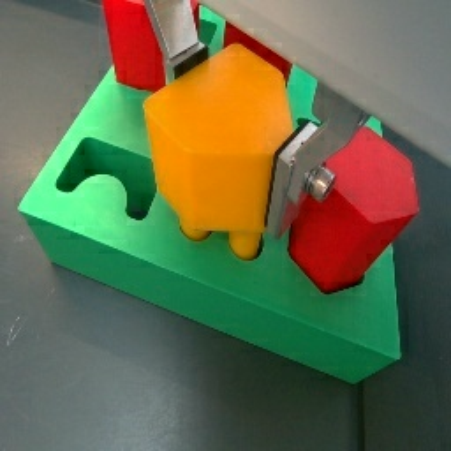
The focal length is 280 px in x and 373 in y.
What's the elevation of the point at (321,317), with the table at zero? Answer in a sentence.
Its height is 2.0 in.

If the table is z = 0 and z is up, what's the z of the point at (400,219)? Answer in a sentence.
It's 3.9 in up.

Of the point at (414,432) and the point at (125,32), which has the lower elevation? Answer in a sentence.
It's the point at (414,432).

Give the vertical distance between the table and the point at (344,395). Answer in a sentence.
It's 0.0 in up.

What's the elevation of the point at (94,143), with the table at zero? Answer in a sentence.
It's 1.8 in up.

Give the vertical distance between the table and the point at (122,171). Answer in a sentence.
Its height is 1.2 in.

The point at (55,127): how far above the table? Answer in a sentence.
Its height is 0.0 in.

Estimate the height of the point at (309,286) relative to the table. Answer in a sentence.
It's 2.0 in up.

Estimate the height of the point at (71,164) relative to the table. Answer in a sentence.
It's 1.8 in up.

